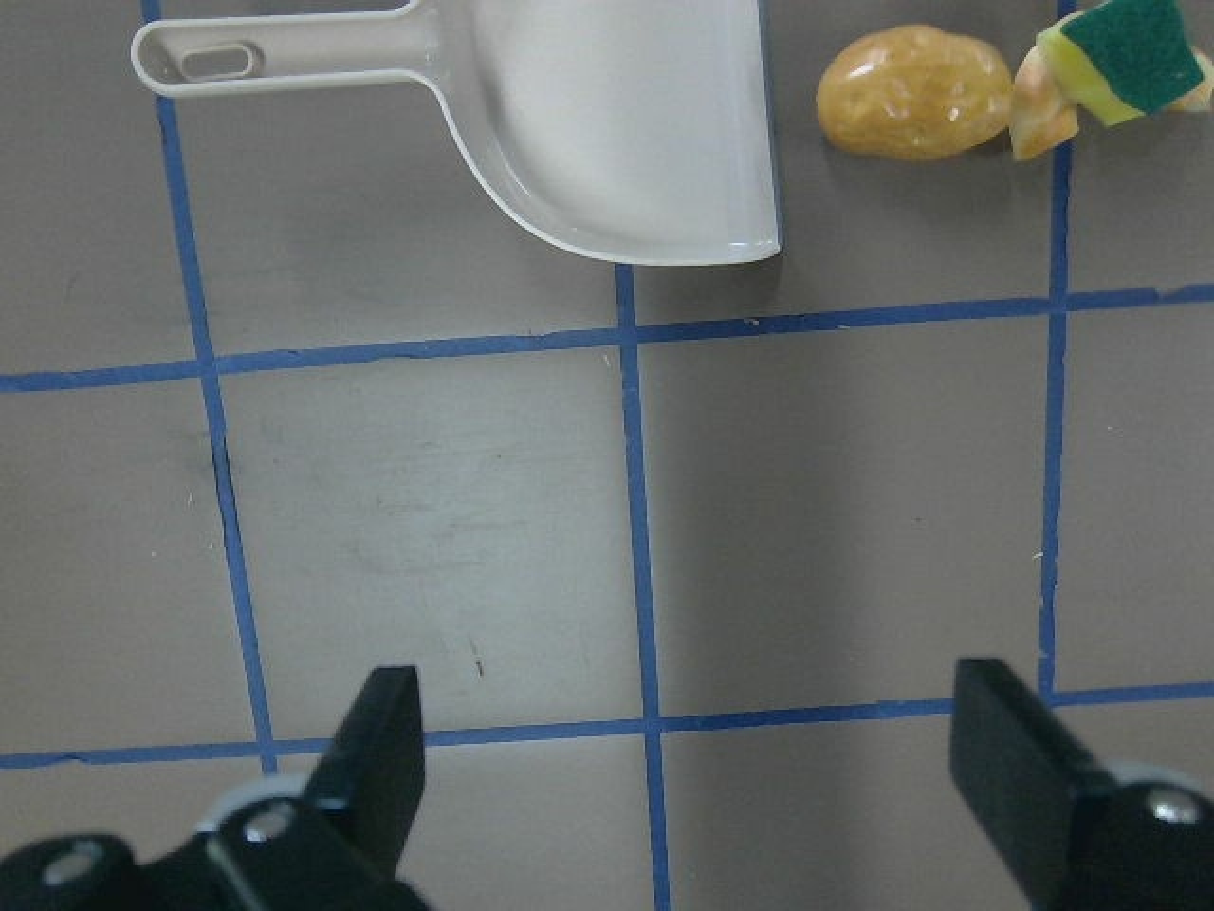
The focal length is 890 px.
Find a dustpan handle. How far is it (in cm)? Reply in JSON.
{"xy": [241, 55], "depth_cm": 39.8}
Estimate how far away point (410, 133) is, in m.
0.476
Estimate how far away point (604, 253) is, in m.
0.424
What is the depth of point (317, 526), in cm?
51.8
